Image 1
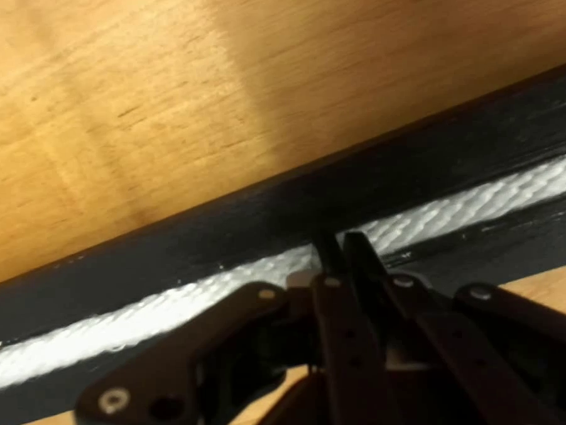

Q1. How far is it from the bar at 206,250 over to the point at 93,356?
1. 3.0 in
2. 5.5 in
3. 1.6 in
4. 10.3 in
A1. 1

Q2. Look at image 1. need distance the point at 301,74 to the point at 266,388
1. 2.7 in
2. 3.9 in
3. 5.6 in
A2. 3

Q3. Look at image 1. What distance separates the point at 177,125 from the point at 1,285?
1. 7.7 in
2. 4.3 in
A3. 2

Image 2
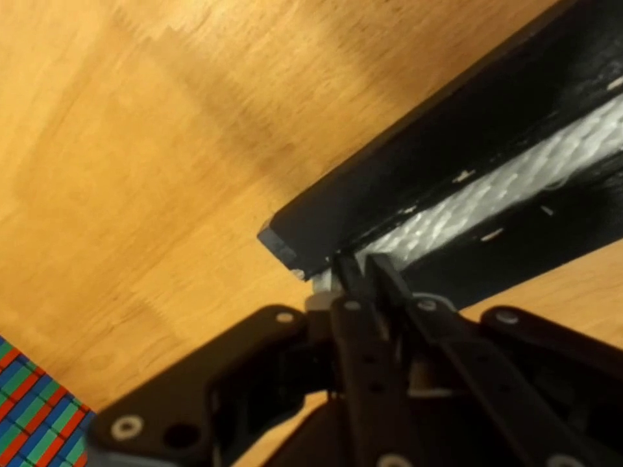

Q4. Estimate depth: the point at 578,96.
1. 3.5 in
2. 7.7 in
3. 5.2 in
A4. 3

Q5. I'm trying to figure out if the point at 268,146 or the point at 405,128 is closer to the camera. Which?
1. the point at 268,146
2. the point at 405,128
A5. 2

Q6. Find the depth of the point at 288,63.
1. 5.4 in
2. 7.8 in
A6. 2

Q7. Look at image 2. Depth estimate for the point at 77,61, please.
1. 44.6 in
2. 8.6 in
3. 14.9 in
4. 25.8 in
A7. 2

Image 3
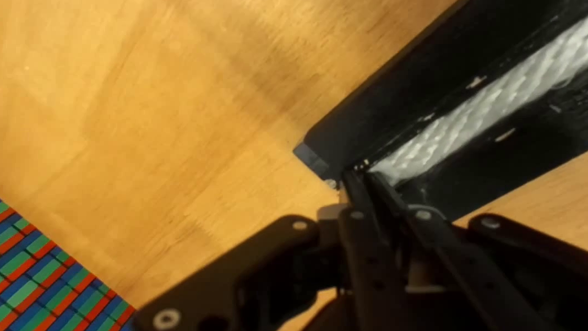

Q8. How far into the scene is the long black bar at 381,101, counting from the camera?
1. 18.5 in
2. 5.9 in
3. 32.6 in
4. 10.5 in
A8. 2

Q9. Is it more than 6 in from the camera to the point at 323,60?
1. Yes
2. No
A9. 1

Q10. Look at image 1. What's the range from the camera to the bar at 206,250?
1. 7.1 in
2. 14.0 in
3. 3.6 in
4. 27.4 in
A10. 1

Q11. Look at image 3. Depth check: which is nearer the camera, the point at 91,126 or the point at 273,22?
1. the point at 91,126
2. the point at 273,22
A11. 2

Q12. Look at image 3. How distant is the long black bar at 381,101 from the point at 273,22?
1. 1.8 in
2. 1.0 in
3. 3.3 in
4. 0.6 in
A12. 3

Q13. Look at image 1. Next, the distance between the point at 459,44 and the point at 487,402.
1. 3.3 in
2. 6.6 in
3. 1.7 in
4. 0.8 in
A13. 2

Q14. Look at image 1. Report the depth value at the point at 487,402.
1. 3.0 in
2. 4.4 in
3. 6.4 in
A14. 1

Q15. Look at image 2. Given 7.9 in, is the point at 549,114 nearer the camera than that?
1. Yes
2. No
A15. 1

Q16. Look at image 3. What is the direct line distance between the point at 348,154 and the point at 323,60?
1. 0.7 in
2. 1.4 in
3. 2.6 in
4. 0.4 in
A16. 3

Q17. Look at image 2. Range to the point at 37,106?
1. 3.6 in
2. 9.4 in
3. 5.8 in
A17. 2

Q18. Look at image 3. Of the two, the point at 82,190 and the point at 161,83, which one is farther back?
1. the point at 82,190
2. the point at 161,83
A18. 1

